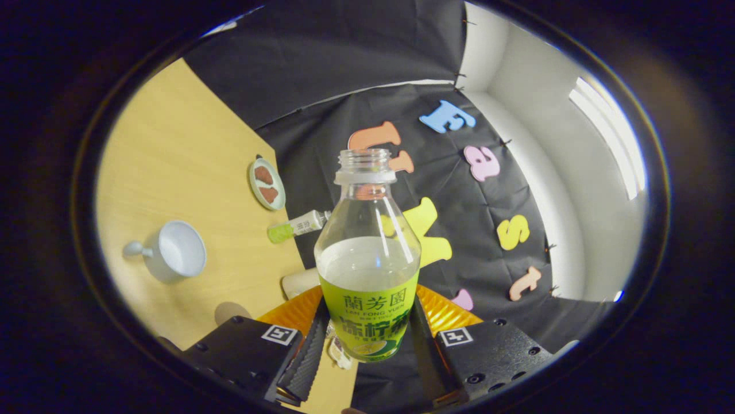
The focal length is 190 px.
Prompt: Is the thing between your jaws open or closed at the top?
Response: It's open, with no cap on its threaded neck.

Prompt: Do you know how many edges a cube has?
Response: 12 edges

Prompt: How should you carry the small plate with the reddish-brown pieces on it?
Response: Keep it level and move it slowly so that the pieces don't slide off.

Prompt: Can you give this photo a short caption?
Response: Gripper holding a green-labelled drink bottle

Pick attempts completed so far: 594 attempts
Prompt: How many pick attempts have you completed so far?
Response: I have completed 594 pick attempts so far.

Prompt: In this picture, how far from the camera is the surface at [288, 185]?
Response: approximately 29.2 inches

